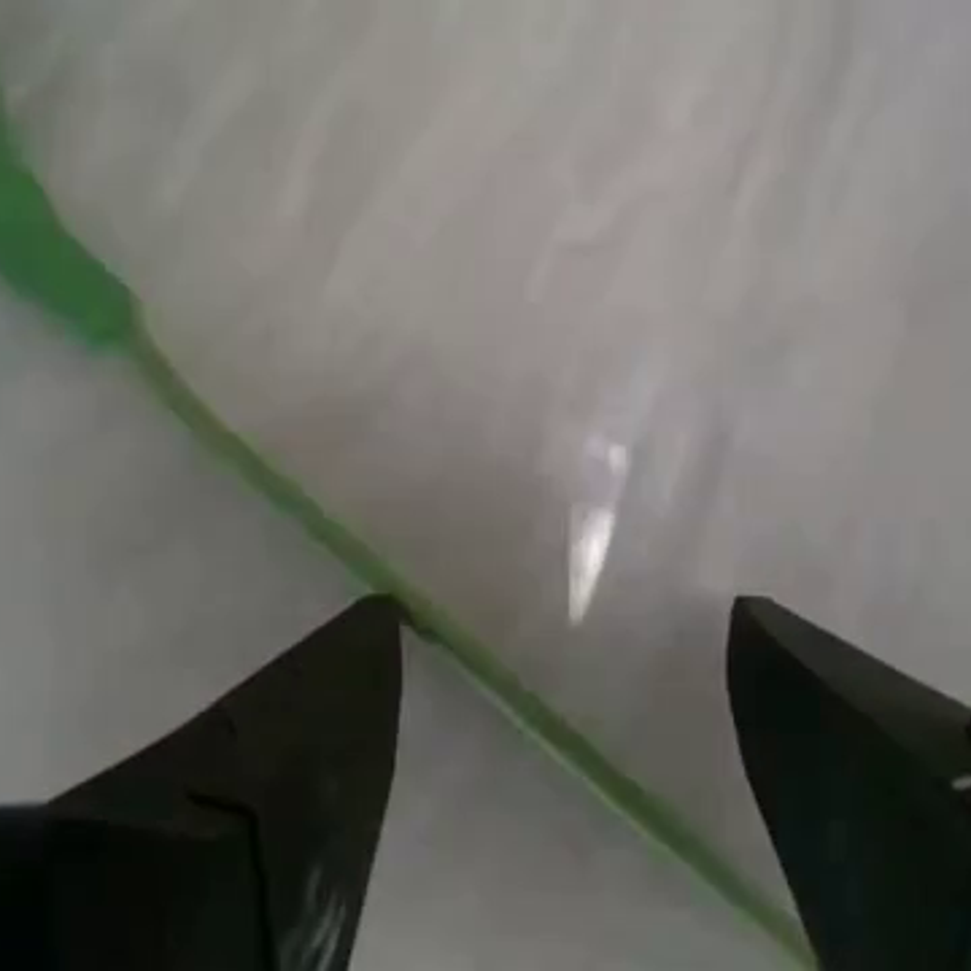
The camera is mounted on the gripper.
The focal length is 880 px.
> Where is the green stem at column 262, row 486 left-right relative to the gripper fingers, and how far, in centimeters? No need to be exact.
left: 4 cm
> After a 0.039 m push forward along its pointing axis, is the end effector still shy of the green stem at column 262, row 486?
nope
